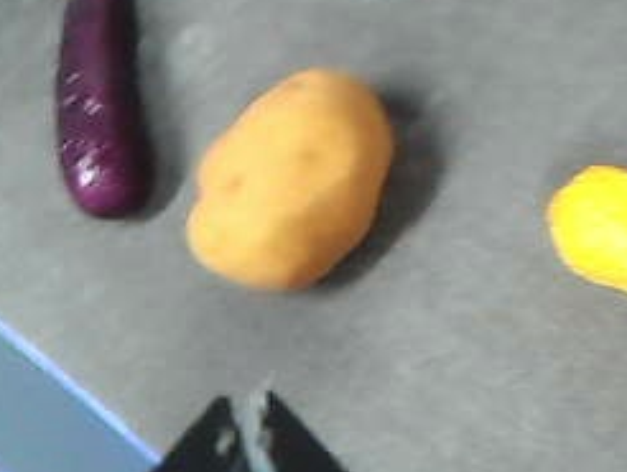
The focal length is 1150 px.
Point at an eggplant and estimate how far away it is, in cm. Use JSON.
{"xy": [105, 154], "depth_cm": 48.0}
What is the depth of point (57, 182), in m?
0.528
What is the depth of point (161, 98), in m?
0.523
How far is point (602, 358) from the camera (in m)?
0.389
